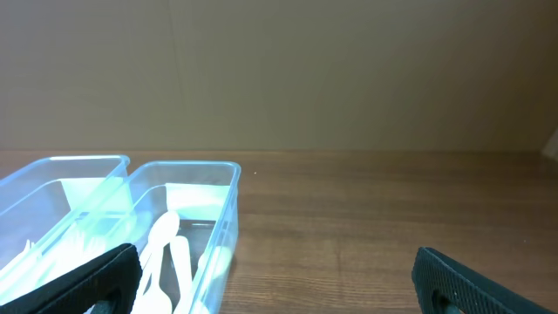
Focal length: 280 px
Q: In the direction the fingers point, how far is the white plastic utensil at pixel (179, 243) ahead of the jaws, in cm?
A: 19.7
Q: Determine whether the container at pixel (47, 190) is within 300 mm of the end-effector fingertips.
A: No
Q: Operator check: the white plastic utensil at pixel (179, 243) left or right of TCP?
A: left
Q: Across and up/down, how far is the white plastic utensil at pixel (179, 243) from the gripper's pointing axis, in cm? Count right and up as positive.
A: -12.1, -17.0
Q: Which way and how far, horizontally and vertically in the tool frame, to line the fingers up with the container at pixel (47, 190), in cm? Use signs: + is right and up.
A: -31.8, -13.3
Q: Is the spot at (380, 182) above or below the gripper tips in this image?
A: Above
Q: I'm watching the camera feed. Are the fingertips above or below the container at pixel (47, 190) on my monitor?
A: Below
